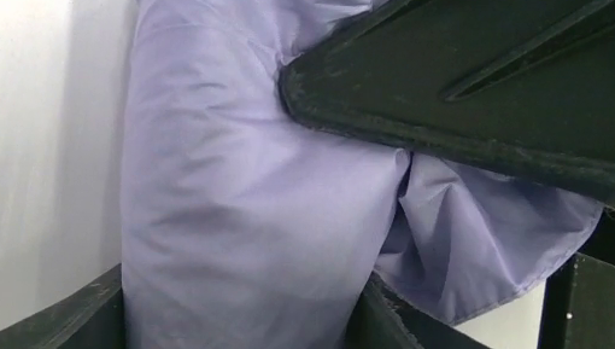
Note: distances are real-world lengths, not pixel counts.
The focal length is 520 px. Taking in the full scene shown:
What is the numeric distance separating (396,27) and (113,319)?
3.31 inches

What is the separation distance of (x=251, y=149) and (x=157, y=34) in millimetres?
32

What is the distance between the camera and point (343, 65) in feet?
0.36

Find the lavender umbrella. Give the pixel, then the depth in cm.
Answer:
(228,277), 10.4 cm

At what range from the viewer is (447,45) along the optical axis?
0.11m

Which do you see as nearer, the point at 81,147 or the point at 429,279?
the point at 429,279

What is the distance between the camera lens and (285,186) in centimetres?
10.8

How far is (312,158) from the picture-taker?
0.368ft

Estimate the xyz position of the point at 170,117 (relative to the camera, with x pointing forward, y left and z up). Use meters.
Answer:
(0.107, 0.028, 0.012)

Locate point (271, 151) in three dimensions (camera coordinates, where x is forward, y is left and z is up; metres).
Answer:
(0.109, 0.008, 0.005)

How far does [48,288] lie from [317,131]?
8.4cm

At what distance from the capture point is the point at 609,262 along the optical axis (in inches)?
5.45

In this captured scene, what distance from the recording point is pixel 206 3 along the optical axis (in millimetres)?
109

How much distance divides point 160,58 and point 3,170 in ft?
0.19

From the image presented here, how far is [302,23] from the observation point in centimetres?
11.4

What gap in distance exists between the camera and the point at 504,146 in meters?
0.10

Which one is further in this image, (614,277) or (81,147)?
(614,277)

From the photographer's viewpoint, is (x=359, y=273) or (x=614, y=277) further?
(x=614, y=277)
